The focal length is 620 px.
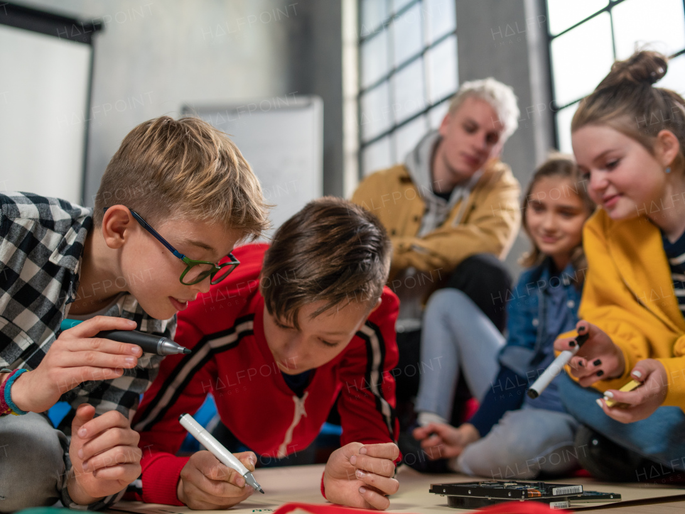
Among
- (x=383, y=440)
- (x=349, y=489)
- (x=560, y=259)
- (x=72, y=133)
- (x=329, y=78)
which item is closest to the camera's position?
(x=349, y=489)

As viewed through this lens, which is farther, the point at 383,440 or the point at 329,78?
the point at 329,78

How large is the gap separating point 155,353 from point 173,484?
0.24 m

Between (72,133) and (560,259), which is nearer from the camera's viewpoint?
(560,259)

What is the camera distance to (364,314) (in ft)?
2.97

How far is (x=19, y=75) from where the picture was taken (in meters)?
2.96

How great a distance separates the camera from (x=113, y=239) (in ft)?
2.71

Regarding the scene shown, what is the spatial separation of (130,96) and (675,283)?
2.91 metres

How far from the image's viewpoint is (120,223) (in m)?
0.83

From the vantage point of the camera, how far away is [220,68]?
3.60m

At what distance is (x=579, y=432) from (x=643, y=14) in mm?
1573

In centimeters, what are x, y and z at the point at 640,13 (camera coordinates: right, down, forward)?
(100, -82, 208)

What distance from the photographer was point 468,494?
29.3 inches

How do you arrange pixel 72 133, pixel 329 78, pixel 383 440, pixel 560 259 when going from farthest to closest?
pixel 329 78 → pixel 72 133 → pixel 560 259 → pixel 383 440

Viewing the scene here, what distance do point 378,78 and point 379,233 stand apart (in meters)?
2.73

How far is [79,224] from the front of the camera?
845mm

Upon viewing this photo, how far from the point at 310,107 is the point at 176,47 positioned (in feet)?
2.85

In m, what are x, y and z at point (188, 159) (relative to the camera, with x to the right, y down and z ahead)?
(-0.21, -0.13, 0.84)

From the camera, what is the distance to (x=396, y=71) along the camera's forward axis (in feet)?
11.0

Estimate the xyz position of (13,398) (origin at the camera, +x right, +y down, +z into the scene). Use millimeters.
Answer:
(-358, 153, 675)

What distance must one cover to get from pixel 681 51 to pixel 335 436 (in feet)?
5.27

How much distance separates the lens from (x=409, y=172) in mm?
1999

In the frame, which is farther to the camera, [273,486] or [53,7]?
[53,7]
